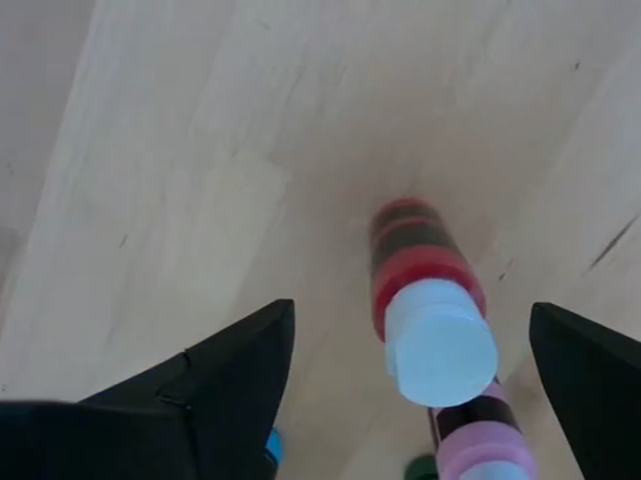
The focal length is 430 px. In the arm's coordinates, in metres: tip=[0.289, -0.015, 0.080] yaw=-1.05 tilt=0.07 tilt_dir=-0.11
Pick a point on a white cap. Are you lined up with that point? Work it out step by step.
White cap: pixel (440, 342)
Where the gripper would land: (411, 319)
Error right in the image ≈ 0.006 m
Error up in the image ≈ -0.002 m
Image right, in the arm's axes = (cos(yaw), sin(yaw)) = (cos(-1.05), sin(-1.05)) = (0.498, -0.867)
Image up, in the arm's axes = (-sin(yaw), cos(yaw)) = (0.867, 0.498)
Move = error right × image right + error up × image up = 0.006 × (0.498, -0.867) + (-0.002) × (0.867, 0.498) = (0.001, -0.006) m
Goal = tip + move = (0.289, -0.015) + (0.001, -0.006) = (0.290, -0.021) m
Distance to move = √(0.001² + (-0.006)²) = 0.006 m
Lined up (within 0.02 m)? 0.006 < 0.02, so yes
